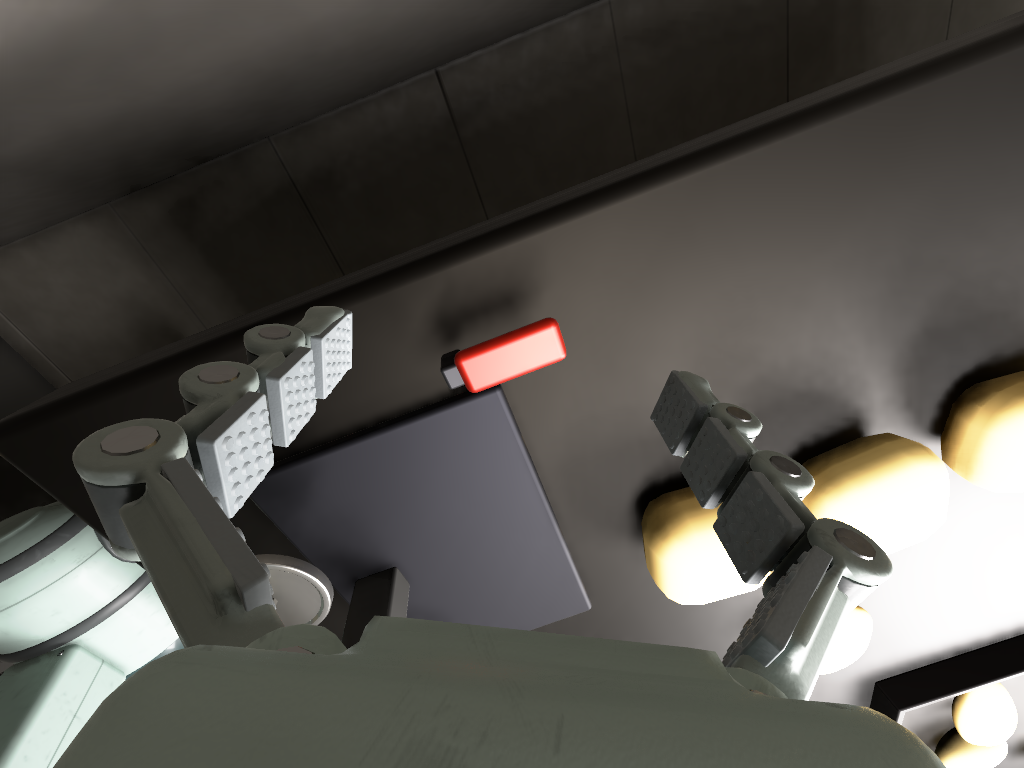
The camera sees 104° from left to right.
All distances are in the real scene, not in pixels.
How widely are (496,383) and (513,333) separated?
0.041 meters

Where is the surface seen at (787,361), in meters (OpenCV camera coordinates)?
(0.278, -0.023, 0.406)

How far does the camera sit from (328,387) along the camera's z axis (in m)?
0.128

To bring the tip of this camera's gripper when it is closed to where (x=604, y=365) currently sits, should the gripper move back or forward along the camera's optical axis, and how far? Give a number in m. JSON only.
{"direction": "forward", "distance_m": 0.231}

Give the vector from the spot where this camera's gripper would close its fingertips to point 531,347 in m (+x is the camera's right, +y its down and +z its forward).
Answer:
(0.014, -0.021, 0.144)

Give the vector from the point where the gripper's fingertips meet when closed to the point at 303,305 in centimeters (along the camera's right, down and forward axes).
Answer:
(-17.0, -5.8, 17.9)

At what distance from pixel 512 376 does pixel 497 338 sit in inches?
1.24

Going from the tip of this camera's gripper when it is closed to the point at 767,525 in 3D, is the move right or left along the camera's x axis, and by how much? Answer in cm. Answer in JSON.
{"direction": "right", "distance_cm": 6.0}

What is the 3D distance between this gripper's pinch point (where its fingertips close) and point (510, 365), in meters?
0.149

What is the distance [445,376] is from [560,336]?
91mm

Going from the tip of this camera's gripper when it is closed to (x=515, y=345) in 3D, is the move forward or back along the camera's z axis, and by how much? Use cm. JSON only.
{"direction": "forward", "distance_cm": 14.2}

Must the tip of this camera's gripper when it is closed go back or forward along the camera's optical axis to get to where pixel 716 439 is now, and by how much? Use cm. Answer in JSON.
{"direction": "back", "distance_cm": 3.1}

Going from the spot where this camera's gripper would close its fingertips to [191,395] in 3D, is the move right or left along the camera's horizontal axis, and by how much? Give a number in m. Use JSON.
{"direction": "left", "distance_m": 0.069}

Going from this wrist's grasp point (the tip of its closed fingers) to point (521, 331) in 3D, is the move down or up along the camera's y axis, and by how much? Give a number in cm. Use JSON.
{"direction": "up", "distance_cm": 3.2}

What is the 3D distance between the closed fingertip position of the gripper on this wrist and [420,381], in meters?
0.229

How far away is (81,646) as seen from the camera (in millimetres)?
590

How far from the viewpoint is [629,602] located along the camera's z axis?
1.830 ft

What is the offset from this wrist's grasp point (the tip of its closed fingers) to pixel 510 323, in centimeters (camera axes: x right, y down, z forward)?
(-0.2, -4.6, 19.9)

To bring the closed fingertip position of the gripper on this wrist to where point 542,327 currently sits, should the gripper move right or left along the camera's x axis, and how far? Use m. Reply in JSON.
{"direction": "right", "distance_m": 0.022}

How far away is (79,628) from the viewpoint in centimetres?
58.4
